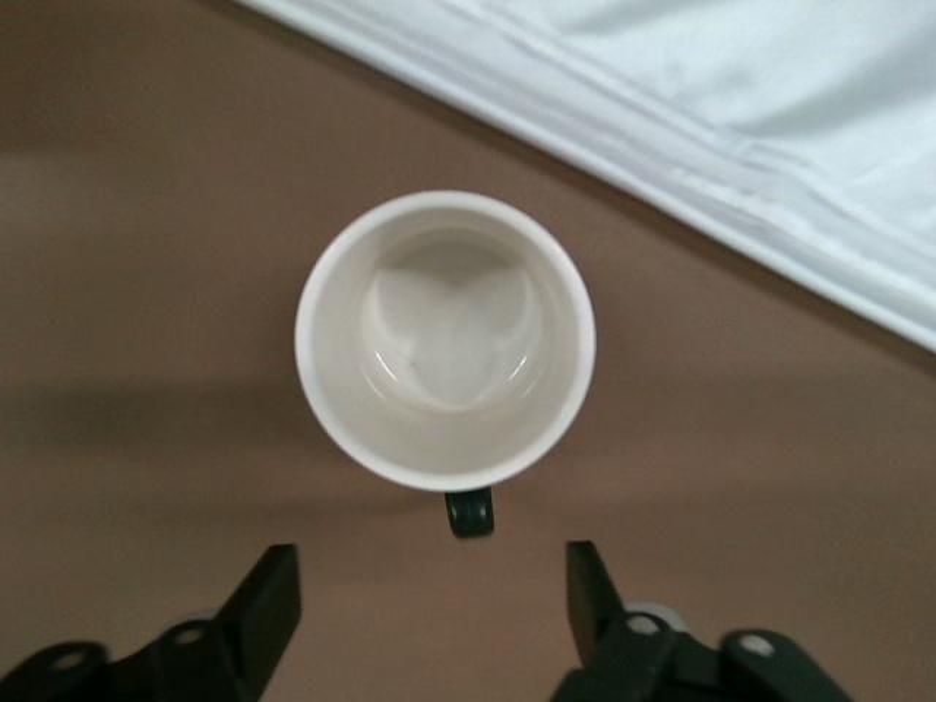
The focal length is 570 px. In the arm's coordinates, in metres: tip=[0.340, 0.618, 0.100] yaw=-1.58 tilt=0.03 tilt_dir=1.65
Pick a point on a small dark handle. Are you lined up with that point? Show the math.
Small dark handle: pixel (470, 508)
Going straight down, the gripper lands at: (451, 460)
Gap right in the picture ≈ 0.009 m
Gap up in the picture ≈ -0.017 m
Picture right, in the arm's axes = (cos(yaw), sin(yaw)) = (cos(-1.58), sin(-1.58)) = (-0.009, -1.000)
Picture up, in the arm's axes = (-sin(yaw), cos(yaw)) = (1.000, -0.009)
Move = gap right * picture right + gap up * picture up = 0.009 * (-0.009, -1.000) + (-0.017) * (1.000, -0.009) = (-0.017, -0.009) m
New position = tip + move = (0.340, 0.618) + (-0.017, -0.009) = (0.323, 0.609) m
Distance to move = sqrt((-0.017)^2 + (-0.009)^2) = 0.019 m
Lined up (within 0.02 m)? 0.019 < 0.02, so yes
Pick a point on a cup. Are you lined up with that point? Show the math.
Cup: pixel (446, 321)
Going straight down, the gripper lands at: (451, 460)
Gap right in the picture ≈ 0.000 m
Gap up in the picture ≈ 0.064 m
Picture right, in the arm's axes = (cos(yaw), sin(yaw)) = (cos(-1.58), sin(-1.58)) = (-0.009, -1.000)
Picture up, in the arm's axes = (-sin(yaw), cos(yaw)) = (1.000, -0.009)
Move = gap right * picture right + gap up * picture up = 0.000 * (-0.009, -1.000) + 0.064 * (1.000, -0.009) = (0.064, -0.001) m
New position = tip + move = (0.340, 0.618) + (0.064, -0.001) = (0.404, 0.617) m
Distance to move = sqrt(0.064^2 + (-0.001)^2) = 0.064 m
Lined up (within 0.02 m)? 0.064 >= 0.02, so no
